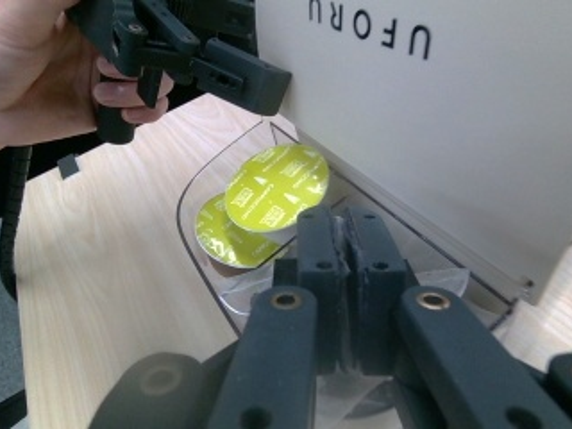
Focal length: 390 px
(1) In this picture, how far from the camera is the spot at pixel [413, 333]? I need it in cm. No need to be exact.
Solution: The depth is 7 cm.
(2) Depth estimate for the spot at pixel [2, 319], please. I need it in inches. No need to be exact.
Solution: Estimated at 50 in.
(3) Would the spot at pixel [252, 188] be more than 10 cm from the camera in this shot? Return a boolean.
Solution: true
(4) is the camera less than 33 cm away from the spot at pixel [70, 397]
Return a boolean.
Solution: true
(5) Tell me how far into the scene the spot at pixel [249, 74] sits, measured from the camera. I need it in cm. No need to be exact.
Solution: Maybe 17 cm.
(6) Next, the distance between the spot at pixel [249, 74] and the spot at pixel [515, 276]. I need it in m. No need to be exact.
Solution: Around 0.13 m.
